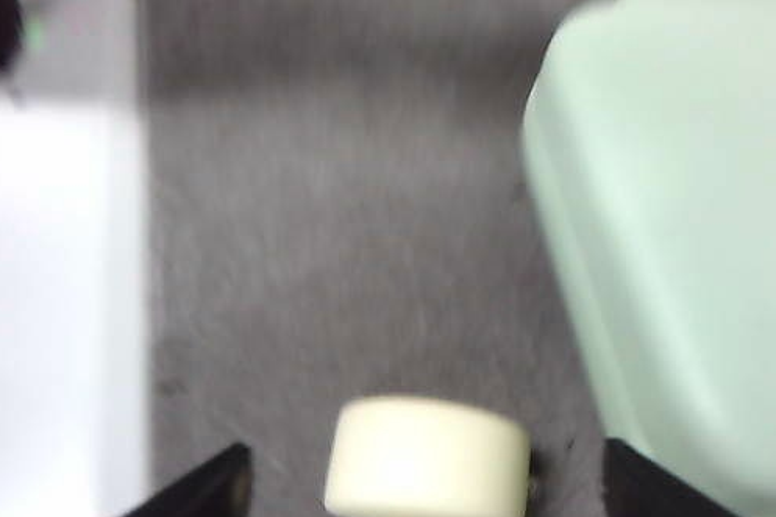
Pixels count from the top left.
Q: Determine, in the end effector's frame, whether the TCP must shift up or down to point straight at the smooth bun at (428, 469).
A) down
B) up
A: A
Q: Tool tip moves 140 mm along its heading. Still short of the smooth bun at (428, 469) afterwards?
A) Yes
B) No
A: B
